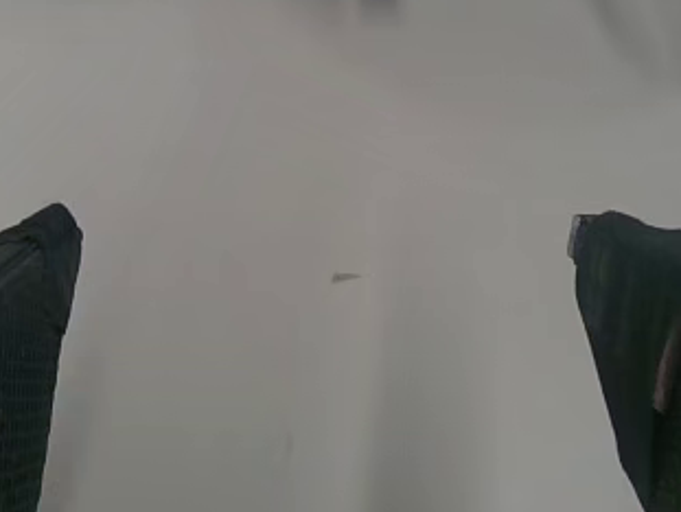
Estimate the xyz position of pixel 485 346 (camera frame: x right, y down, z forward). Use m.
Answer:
(0.032, 0.020, 0.201)

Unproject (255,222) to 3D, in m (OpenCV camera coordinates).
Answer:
(-0.022, -0.009, 0.219)

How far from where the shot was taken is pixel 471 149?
23.9cm

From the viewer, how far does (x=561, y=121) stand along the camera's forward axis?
0.816ft

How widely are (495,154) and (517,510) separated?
0.098m

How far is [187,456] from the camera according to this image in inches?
7.05

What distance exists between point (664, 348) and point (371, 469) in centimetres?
10.6

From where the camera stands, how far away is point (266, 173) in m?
0.230

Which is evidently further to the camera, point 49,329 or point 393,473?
point 393,473

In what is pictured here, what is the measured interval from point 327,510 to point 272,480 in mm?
12

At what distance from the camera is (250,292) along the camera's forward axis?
206 millimetres

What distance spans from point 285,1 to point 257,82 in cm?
4.2

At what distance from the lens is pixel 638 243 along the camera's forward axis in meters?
0.090

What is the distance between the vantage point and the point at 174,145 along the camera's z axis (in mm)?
235

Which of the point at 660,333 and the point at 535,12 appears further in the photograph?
the point at 535,12

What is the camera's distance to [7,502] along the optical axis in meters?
0.077

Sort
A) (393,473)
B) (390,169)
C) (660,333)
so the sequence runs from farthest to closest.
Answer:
(390,169)
(393,473)
(660,333)

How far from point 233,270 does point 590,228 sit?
120mm

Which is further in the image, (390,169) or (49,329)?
(390,169)

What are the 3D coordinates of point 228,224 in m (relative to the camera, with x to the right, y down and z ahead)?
(-0.028, -0.008, 0.218)

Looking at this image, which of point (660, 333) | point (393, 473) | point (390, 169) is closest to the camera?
point (660, 333)

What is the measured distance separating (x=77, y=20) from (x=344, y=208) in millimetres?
117

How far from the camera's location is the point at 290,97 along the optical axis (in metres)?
0.250
